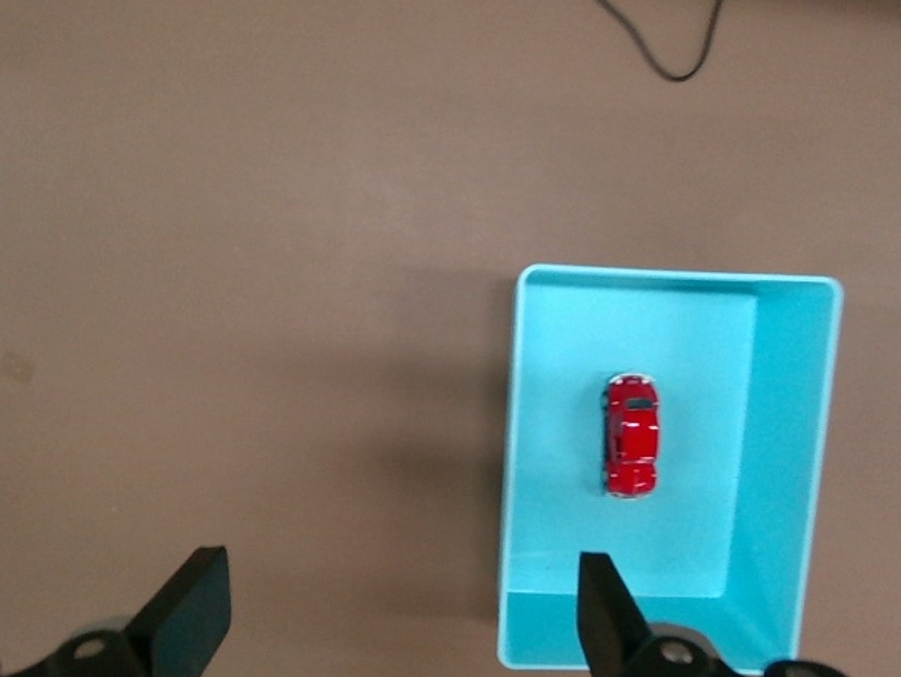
Q: Report the distance the red beetle toy lies ahead of the fingertips along the gripper's heading. Round it.
A: Around 14 in.
Q: How far left or right of the fingertips is the red beetle toy? Round it.
A: 7 in right.
